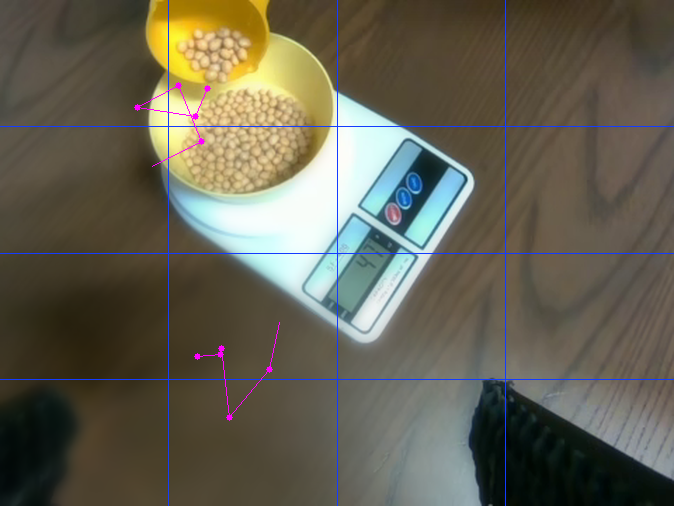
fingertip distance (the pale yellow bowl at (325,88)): 10 inches
